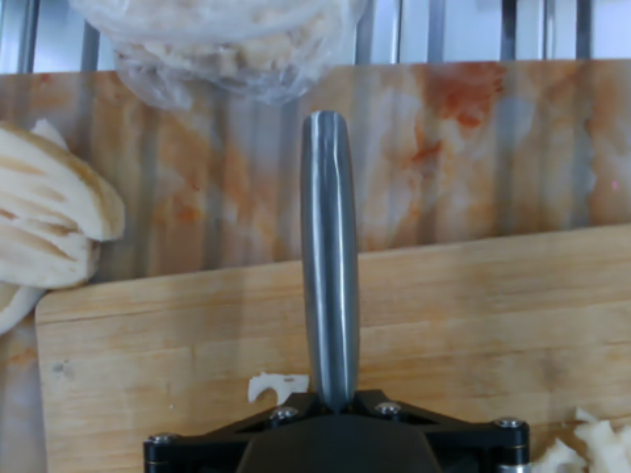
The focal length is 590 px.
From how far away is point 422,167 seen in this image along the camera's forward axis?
0.328 metres

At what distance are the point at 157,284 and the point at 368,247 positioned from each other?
116mm

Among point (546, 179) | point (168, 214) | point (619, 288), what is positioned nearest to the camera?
point (619, 288)

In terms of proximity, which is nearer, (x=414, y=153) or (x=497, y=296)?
(x=497, y=296)

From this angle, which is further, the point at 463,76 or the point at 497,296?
the point at 463,76

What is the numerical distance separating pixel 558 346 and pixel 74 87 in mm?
308

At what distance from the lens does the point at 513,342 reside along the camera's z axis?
0.295 metres

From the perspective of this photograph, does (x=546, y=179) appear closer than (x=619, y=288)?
No

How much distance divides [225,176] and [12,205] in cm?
10.9

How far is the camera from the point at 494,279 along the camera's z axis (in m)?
0.299

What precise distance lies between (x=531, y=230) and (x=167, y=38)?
0.213 metres

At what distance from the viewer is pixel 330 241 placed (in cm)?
16.0

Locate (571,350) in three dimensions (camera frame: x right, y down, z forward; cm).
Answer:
(12.8, 5.7, 29.1)

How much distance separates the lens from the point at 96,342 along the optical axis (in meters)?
0.325

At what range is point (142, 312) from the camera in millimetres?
323

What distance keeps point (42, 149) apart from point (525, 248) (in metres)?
0.254

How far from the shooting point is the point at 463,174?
0.324m

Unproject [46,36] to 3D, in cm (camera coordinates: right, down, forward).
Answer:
(-16.2, -12.1, 36.8)

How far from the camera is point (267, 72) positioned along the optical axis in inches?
13.13

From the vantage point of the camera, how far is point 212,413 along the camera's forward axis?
1.030 ft

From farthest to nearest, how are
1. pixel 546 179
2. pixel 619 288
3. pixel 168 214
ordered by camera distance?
pixel 168 214
pixel 546 179
pixel 619 288

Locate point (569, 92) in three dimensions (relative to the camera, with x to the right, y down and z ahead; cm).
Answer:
(13.8, -7.8, 32.0)

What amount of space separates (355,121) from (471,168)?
0.229ft
